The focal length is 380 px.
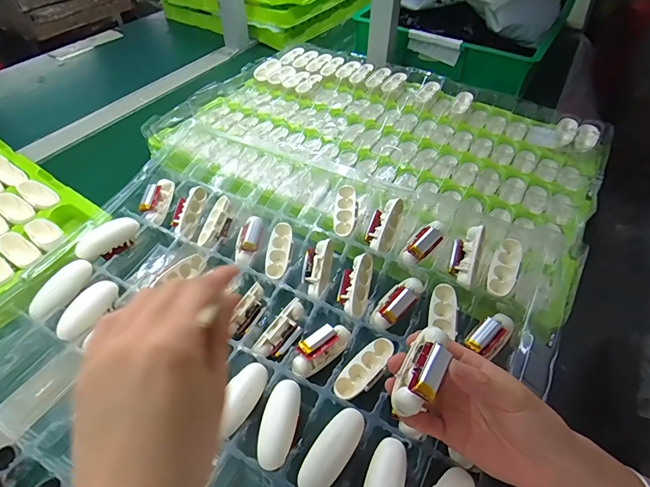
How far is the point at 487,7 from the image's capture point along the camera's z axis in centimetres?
71.0

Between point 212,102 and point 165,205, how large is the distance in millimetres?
267

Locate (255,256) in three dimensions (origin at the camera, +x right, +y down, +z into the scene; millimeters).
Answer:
(-73, 14, 400)

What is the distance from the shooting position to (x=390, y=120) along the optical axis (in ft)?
1.966

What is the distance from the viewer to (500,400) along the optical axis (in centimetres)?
24.6

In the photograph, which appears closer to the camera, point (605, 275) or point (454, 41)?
point (454, 41)

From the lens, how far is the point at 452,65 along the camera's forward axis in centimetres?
73.3

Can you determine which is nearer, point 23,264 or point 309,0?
point 23,264

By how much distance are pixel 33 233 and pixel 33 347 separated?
0.524 feet

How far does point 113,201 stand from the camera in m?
0.461

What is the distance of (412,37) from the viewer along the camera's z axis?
2.420ft

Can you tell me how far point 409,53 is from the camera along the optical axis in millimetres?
768

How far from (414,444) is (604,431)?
106.5 centimetres

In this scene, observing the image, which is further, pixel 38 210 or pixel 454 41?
pixel 454 41

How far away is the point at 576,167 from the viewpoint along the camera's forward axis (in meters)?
0.557

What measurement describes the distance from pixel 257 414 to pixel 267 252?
0.521 feet

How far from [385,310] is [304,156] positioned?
257mm

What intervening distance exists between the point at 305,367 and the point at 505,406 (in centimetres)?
16.1

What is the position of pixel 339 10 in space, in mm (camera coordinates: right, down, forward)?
(38, -631, 1024)

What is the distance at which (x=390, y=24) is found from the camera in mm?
660

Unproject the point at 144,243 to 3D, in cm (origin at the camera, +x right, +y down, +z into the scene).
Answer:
(-20.9, 0.0, 43.9)

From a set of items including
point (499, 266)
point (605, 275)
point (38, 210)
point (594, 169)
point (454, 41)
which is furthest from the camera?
point (605, 275)

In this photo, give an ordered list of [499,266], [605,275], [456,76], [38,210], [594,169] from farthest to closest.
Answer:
[605,275], [456,76], [594,169], [38,210], [499,266]
